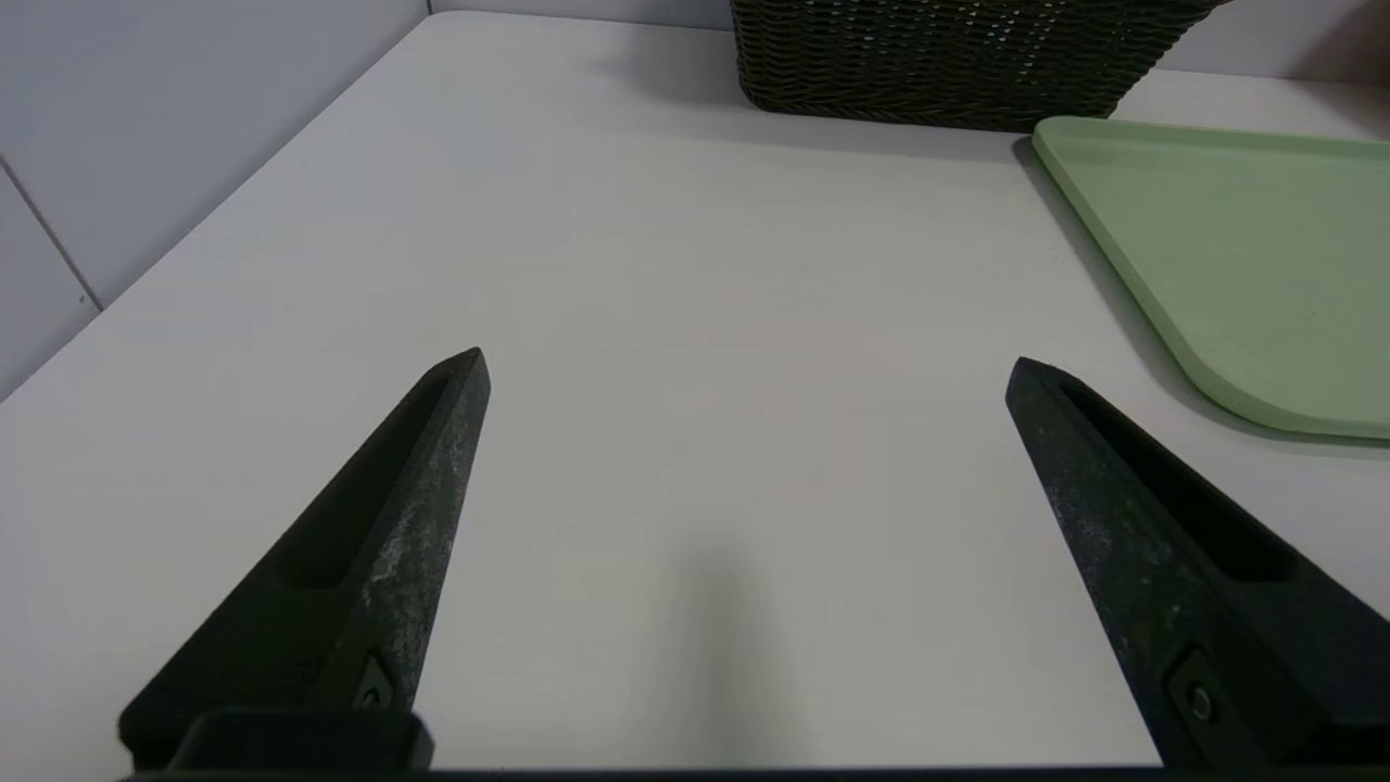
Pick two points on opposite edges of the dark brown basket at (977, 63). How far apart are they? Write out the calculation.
True size ≈ 24.0 cm
Edges: (738, 65), (1152, 65)
Size in pixels = 1152 - 738 = 414 px
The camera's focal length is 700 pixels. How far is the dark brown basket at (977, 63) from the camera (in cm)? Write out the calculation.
Depth = focal length × true size / size in pixels = 700 × 24.0 / 414 = 40.6 cm
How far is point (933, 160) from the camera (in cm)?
41.0
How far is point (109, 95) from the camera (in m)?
0.27
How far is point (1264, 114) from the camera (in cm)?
50.5
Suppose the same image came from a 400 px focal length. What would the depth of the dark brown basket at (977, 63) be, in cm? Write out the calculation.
Depth = focal length × true size / size in pixels = 400 × 24.0 / 414 = 23.2 cm
